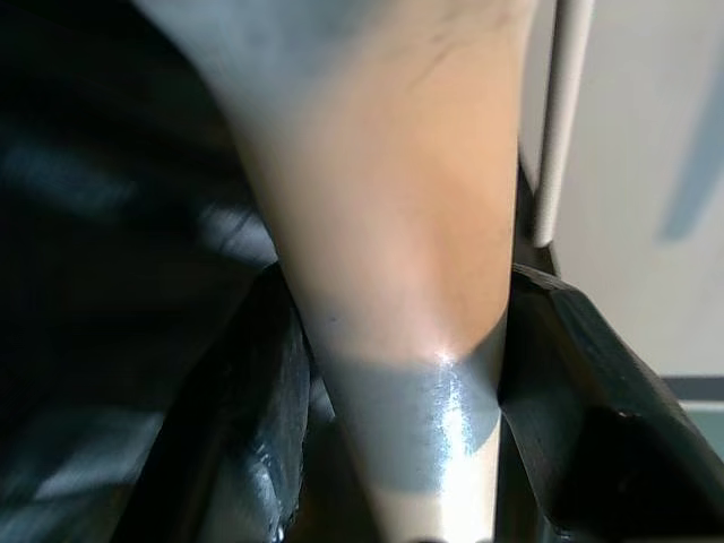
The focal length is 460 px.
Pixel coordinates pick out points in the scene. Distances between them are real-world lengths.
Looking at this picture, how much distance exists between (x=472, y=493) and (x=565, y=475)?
0.033m

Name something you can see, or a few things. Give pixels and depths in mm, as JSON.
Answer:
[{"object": "pale tapered table leg", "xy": [385, 284], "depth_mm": 63}]

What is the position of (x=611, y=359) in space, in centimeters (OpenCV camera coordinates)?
(3.3, 1.2, 6.3)

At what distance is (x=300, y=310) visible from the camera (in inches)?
2.91

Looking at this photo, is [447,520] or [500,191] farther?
[447,520]

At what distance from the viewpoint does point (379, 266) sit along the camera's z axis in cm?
6.1

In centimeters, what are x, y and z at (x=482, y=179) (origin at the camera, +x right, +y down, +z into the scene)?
(1.5, -1.2, 6.0)

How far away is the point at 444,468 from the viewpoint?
0.279ft

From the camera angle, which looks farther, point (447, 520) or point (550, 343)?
point (447, 520)

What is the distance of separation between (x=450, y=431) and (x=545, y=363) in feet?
0.071

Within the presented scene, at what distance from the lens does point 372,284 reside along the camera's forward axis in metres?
0.063

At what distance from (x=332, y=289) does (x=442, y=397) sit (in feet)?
0.088

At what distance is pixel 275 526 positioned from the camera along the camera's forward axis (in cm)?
6.8

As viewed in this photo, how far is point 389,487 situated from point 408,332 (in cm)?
4.2

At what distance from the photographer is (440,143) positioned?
0.185ft

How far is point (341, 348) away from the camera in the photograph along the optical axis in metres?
0.072

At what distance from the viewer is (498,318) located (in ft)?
0.232
